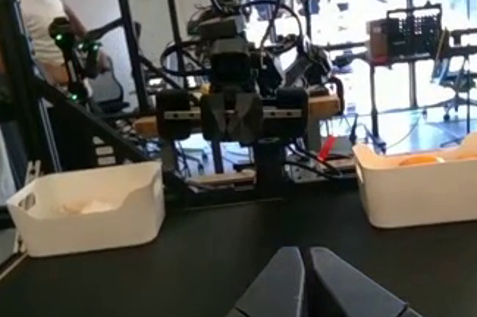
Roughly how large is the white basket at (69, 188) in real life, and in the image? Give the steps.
True span ~ 20.0 cm
Edges: (14, 220), (164, 200)
Span in pixels = sqrt((164 - 14)**2 + (220 - 200)**2) = 151 px
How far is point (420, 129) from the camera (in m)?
3.65
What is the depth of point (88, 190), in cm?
73.5
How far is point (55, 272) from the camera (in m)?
0.61
